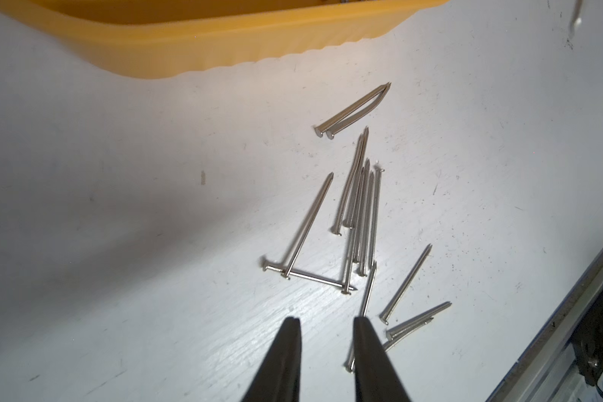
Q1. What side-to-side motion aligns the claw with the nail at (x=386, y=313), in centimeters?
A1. right 4.4

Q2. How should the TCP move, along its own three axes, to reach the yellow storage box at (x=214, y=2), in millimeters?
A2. left 70; up 110; forward 121

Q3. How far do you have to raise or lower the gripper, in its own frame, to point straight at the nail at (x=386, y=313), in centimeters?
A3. down 8.9

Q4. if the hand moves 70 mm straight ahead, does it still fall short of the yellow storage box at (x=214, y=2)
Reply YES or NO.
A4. YES

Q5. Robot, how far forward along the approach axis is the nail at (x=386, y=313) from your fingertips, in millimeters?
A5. 74

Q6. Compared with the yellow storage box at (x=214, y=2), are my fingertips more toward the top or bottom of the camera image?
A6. bottom

